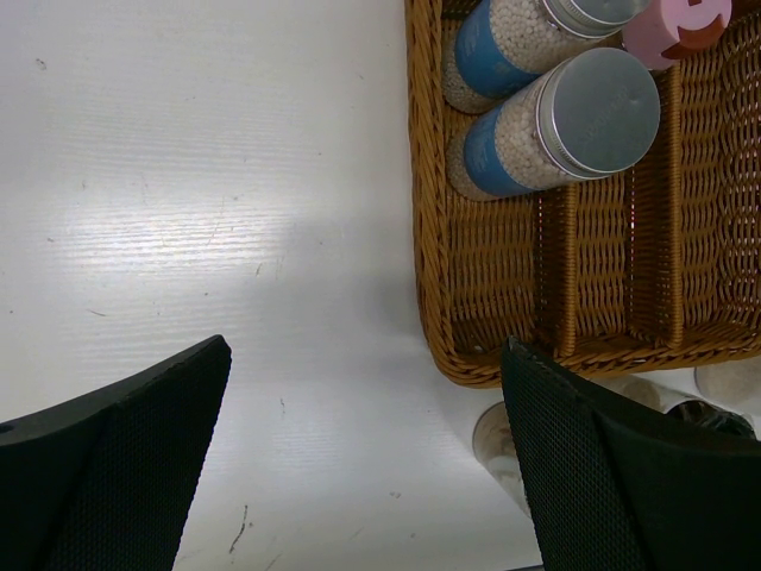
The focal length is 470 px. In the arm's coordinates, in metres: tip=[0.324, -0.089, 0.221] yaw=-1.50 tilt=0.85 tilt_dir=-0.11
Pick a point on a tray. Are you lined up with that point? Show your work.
Tray: at (624, 273)
Where the gripper would land if it went straight down: (317, 298)
Offset right in the image: about 0.255 m
Offset up in the image: about 0.022 m
Image right, in the arm's axes = (cos(yaw), sin(yaw)) = (cos(-1.50), sin(-1.50)) = (0.071, -0.997)
Image up, in the arm's axes = (-sin(yaw), cos(yaw)) = (0.997, 0.071)
Move = offset right * image right + offset up * image up = 0.255 * (0.071, -0.997) + 0.022 * (0.997, 0.071) = (0.040, -0.253) m
Goal = tip + move = (0.324, -0.089) + (0.040, -0.253) = (0.364, -0.342) m
Length of the move = sqrt(0.040^2 + (-0.253)^2) = 0.256 m
Lined up (within 0.02 m)? 0.256 >= 0.02, so no
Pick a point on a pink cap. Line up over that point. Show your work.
Pink cap: at (674, 29)
Where the gripper would land if it went straight down: (317, 298)
Offset right in the image: about 0.192 m
Offset up in the image: about 0.162 m
Image right, in the arm's axes = (cos(yaw), sin(yaw)) = (cos(-1.50), sin(-1.50)) = (0.071, -0.997)
Image up, in the arm's axes = (-sin(yaw), cos(yaw)) = (0.997, 0.071)
Move = offset right * image right + offset up * image up = 0.192 * (0.071, -0.997) + 0.162 * (0.997, 0.071) = (0.175, -0.180) m
Goal = tip + move = (0.324, -0.089) + (0.175, -0.180) = (0.499, -0.269) m
Length of the move = sqrt(0.175^2 + (-0.180)^2) = 0.251 m
Already lined up (within 0.02 m)? 0.251 >= 0.02, so no
